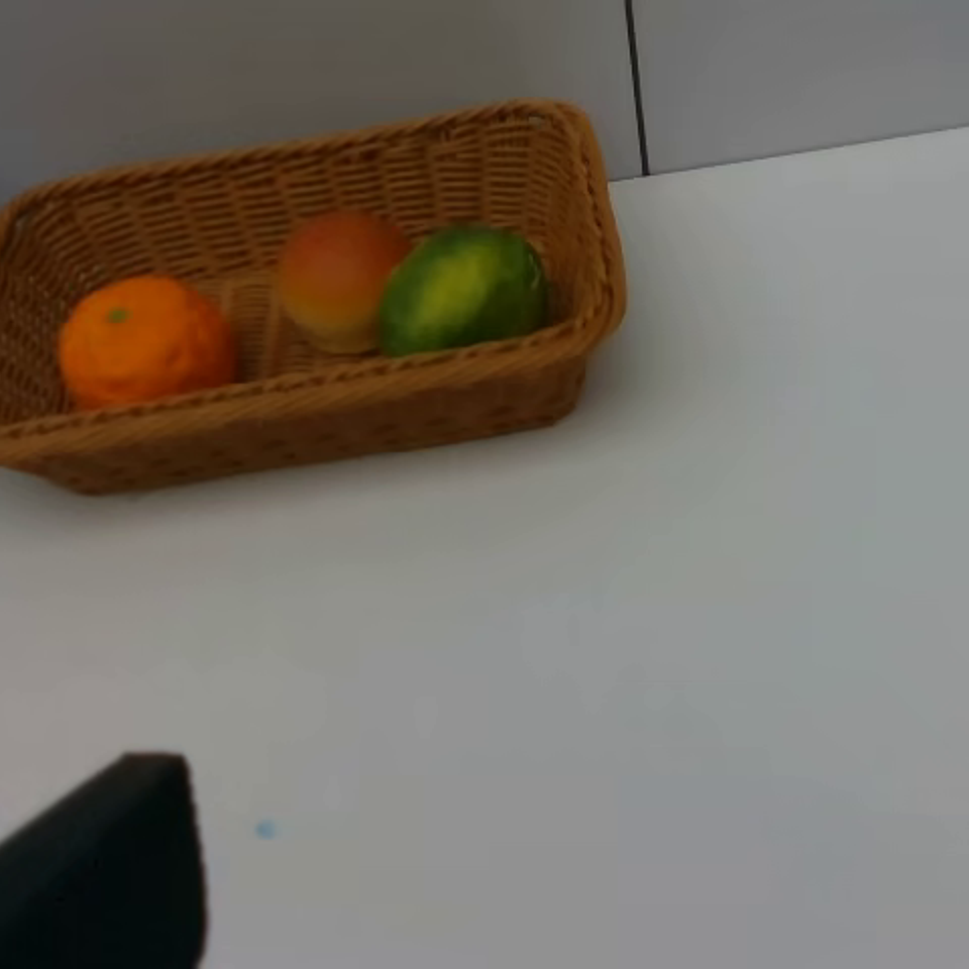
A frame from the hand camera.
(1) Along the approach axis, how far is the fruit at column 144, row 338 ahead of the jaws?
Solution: 394 millimeters.
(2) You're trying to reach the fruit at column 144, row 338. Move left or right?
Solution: My answer: left.
